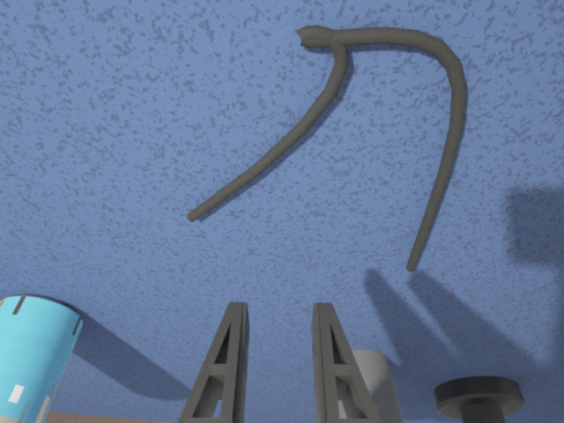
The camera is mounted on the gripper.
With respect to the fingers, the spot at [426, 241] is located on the right.
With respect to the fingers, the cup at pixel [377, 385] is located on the right.
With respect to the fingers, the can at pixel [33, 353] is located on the left.
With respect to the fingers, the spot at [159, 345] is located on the left.
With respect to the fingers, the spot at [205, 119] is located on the left.
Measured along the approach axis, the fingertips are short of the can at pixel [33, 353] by 2.1 inches.
